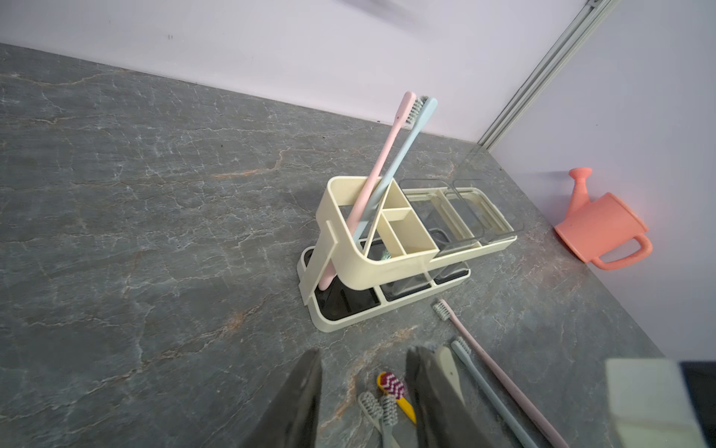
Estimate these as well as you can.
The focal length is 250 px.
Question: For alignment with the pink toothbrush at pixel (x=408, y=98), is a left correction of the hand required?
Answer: No

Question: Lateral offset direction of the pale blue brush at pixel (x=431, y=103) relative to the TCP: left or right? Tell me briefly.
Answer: It's right for the pale blue brush at pixel (x=431, y=103).

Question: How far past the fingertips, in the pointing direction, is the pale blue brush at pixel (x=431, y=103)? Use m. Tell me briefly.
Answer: 0.160 m or so.

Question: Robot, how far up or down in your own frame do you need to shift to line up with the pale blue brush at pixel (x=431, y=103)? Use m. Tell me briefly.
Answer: Go 0.075 m up.

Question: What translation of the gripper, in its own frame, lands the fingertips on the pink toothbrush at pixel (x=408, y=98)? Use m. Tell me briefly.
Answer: Go 0.037 m right, 0.079 m up and 0.153 m forward.

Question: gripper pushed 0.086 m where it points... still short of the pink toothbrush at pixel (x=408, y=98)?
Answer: Yes

